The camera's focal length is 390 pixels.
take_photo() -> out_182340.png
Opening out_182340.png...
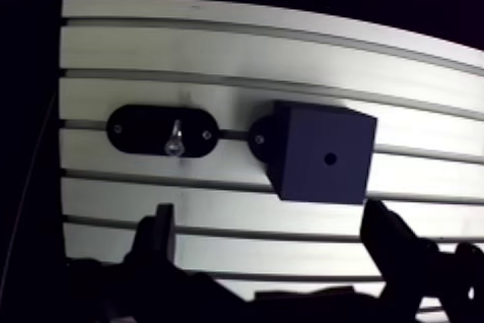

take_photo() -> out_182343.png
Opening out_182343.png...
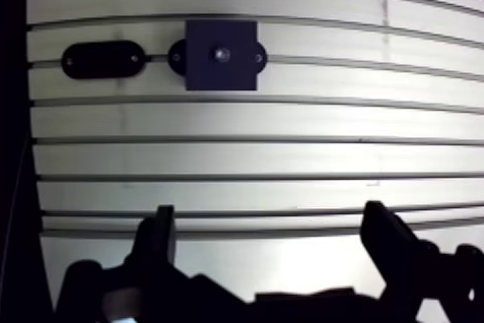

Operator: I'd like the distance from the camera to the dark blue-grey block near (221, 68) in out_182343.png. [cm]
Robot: The camera is 39.5 cm from the dark blue-grey block near (221, 68) in out_182343.png.
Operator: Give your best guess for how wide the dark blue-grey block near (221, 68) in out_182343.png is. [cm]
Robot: Roughly 7.1 cm.
